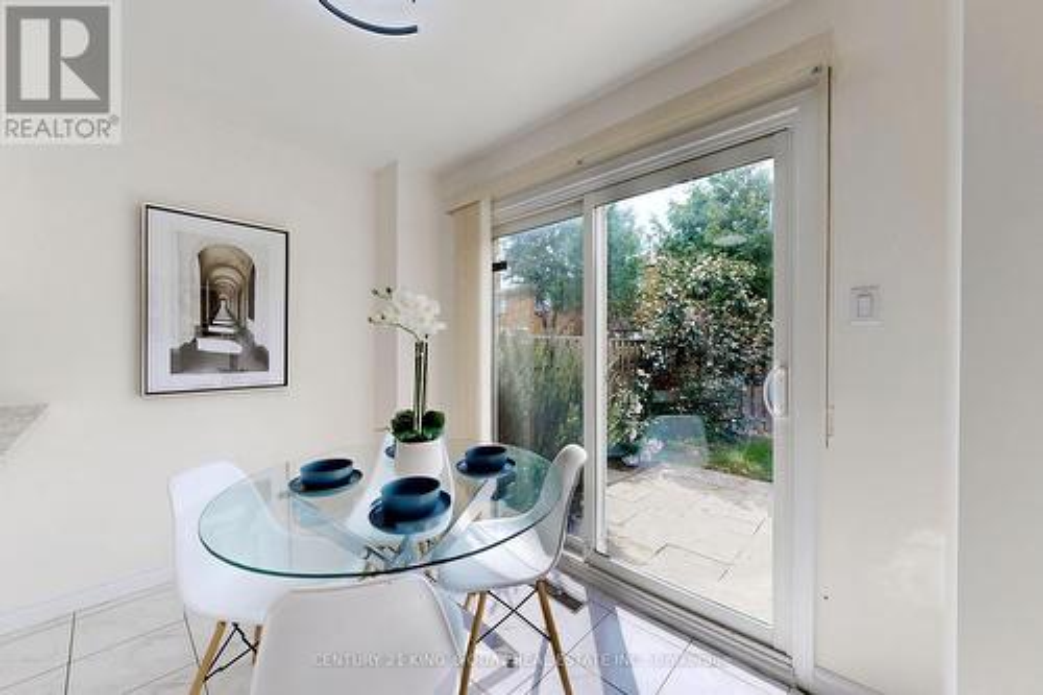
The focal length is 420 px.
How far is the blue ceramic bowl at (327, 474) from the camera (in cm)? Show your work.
Edge pixels: (298, 476), (355, 469)
Real span ≈ 20.8 cm
Span in pixels = √((355 − 298)² + (476 − 469)²) = 57 px
Distance = focal length × real span ÷ span in pixels = 420 × 20.8 ÷ 57 = 153.3 cm
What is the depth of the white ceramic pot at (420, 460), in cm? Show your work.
Edge pixels: (393, 458), (447, 458)
Real span ≈ 19.0 cm
Span in pixels = 447 − 393 = 54 px
Distance = focal length × real span ÷ span in pixels = 420 × 19.0 ÷ 54 = 147.8 cm
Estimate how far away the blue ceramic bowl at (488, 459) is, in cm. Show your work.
Edge pixels: (461, 462), (508, 458)
Real span ≈ 19.1 cm
Span in pixels = √((508 − 461)² + (462 − 458)²) = 47 px
Distance = focal length × real span ÷ span in pixels = 420 × 19.1 ÷ 47 = 170.7 cm
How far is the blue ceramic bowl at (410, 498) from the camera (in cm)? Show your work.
Edge pixels: (378, 498), (440, 498)
Real span ≈ 18.3 cm
Span in pixels = 440 − 378 = 62 px
Distance = focal length × real span ÷ span in pixels = 420 × 18.3 ÷ 62 = 124.0 cm
